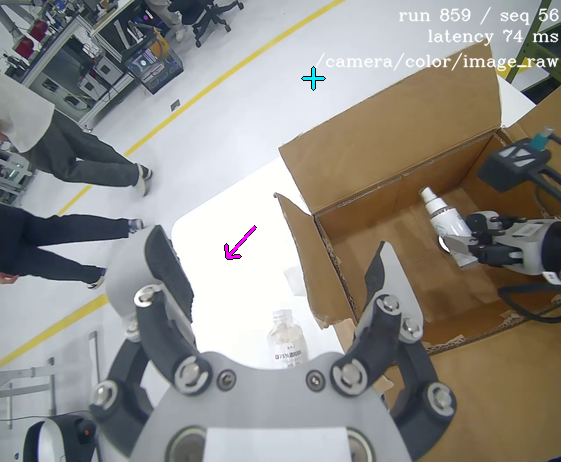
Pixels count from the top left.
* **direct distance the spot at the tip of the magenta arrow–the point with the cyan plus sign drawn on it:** 5.2 ft
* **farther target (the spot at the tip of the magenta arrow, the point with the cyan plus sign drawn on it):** The point with the cyan plus sign drawn on it
